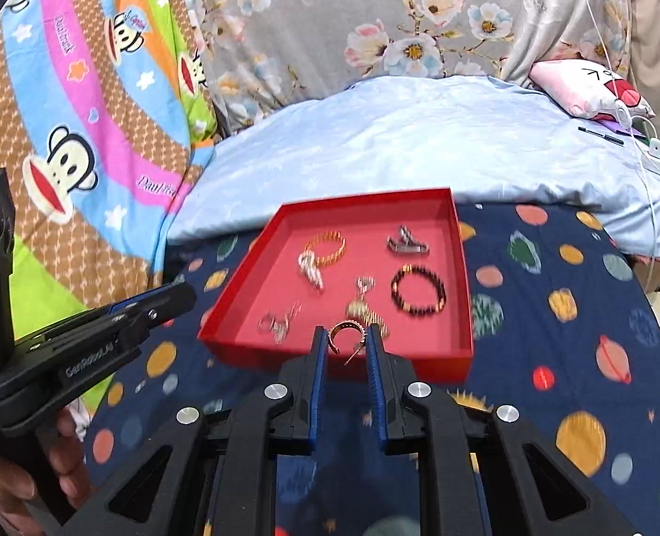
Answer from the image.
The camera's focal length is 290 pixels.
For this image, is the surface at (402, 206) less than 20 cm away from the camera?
No.
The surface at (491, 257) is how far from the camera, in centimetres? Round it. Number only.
29
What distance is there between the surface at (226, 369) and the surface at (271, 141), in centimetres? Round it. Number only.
68
